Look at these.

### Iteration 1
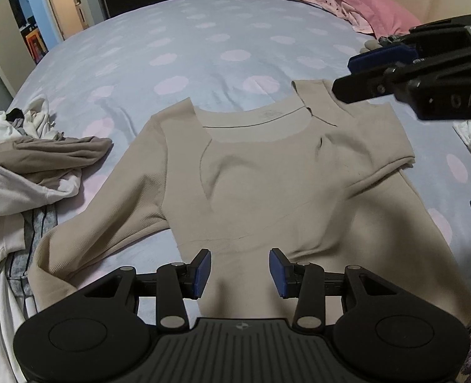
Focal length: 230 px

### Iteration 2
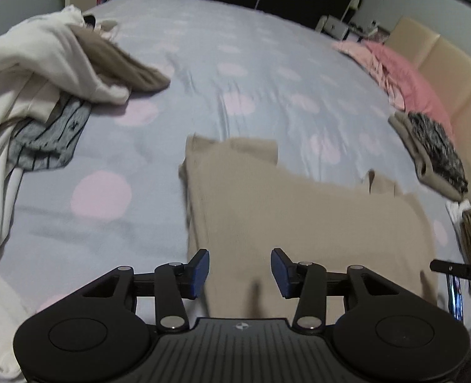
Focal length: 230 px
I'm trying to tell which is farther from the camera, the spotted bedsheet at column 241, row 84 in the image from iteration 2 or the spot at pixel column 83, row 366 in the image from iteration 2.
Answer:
The spotted bedsheet at column 241, row 84 in the image from iteration 2
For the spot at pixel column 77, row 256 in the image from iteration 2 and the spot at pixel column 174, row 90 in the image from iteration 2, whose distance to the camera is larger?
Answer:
The spot at pixel column 174, row 90 in the image from iteration 2
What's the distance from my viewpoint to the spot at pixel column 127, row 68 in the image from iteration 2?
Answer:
27.5 cm
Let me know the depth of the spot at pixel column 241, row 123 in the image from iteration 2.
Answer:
35.1 cm
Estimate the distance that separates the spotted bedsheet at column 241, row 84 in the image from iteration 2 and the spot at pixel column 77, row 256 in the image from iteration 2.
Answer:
40.5 cm
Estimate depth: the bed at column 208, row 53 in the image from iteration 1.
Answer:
48.8 cm
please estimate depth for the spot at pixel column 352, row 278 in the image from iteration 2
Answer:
8.1 cm
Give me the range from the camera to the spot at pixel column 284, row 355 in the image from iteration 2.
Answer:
4.6 cm
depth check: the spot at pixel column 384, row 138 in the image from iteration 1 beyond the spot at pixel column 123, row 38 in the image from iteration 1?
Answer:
No
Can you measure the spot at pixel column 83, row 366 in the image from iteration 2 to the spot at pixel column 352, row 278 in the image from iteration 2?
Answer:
9.6 cm
